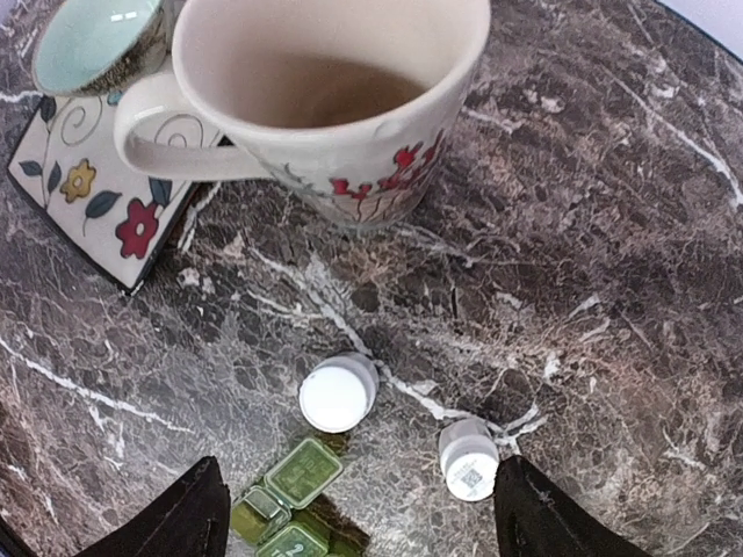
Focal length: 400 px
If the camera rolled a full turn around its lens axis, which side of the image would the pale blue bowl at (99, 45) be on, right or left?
left

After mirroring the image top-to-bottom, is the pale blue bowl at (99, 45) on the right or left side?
left

